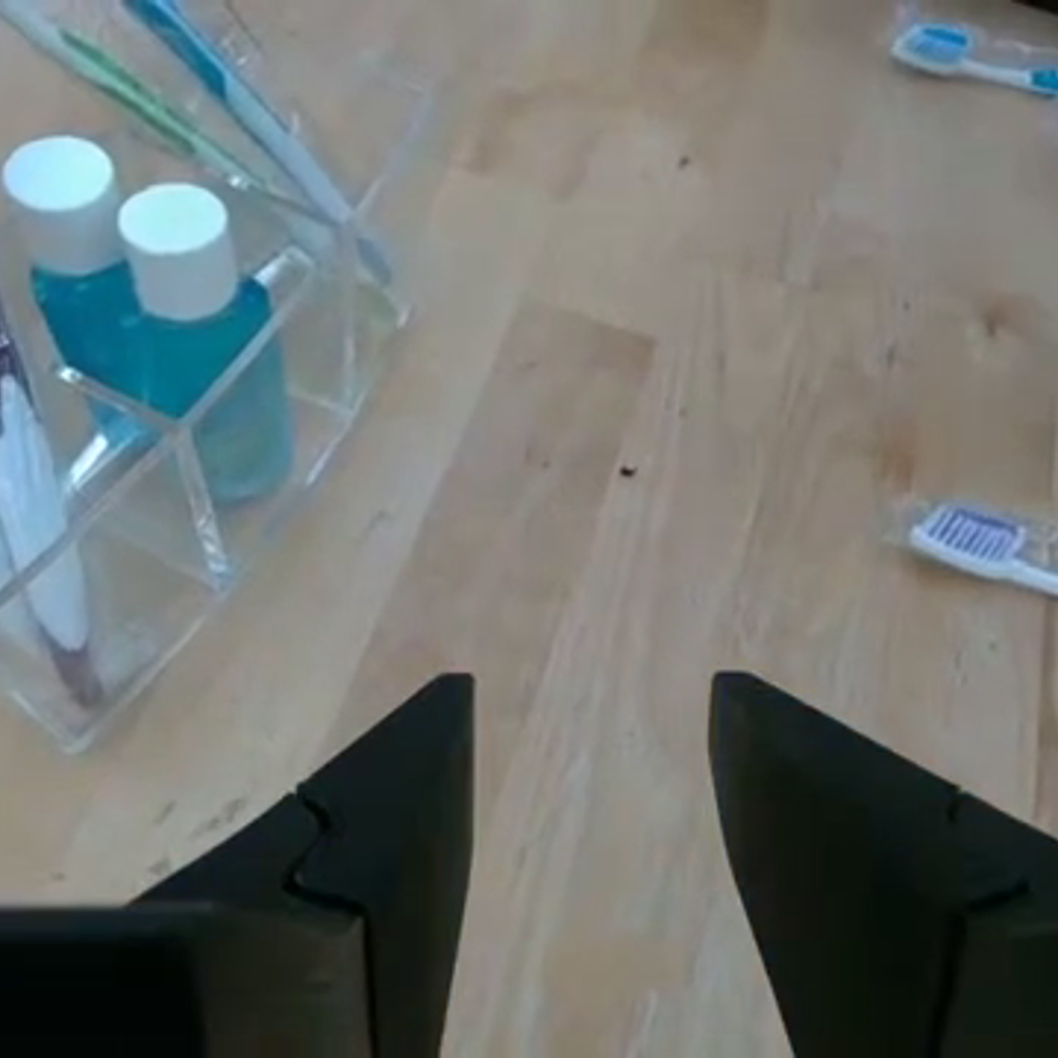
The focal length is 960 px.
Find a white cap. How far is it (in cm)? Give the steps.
Position in the image: (171, 221)
Opposite edges: (166, 186), (191, 319)
Apparent size = √((191 - 166)² + (319 - 186)²) = 135 px
True size ≈ 2.8 cm
Depth = focal length · true size / apparent size = 960 · 2.8 / 135 = 19.9 cm
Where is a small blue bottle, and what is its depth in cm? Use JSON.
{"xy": [204, 321], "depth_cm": 20.6}
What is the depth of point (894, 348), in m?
0.330
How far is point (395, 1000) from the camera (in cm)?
6.6
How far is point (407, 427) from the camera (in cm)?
29.3
